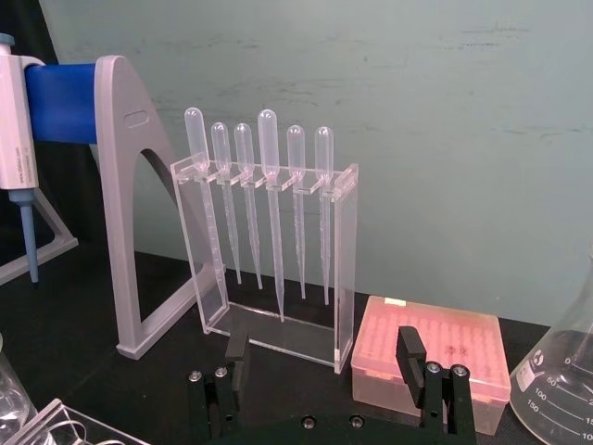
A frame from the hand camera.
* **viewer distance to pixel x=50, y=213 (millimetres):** 551
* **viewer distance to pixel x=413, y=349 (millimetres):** 147
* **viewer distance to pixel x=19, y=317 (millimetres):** 437
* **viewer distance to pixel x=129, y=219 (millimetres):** 332
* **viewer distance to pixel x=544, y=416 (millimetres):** 265
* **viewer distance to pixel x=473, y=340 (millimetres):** 297
